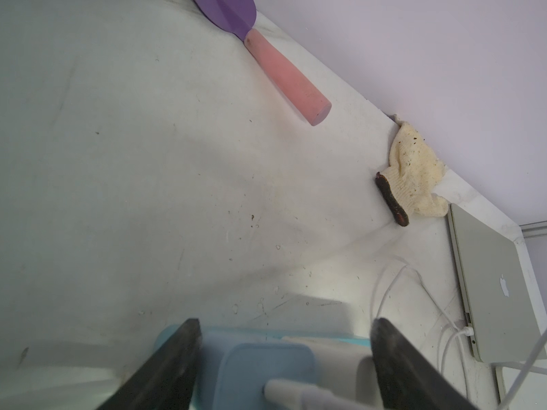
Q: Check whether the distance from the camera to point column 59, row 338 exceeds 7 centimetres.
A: Yes.
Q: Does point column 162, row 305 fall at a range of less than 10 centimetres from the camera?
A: No.
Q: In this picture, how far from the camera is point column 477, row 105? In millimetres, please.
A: Roughly 331 millimetres.
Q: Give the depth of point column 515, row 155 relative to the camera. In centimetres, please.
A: Roughly 40.4 centimetres.
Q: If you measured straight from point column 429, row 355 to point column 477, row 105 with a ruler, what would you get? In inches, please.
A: Roughly 13.5 inches.
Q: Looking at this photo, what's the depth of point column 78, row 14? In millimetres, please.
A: Roughly 160 millimetres.
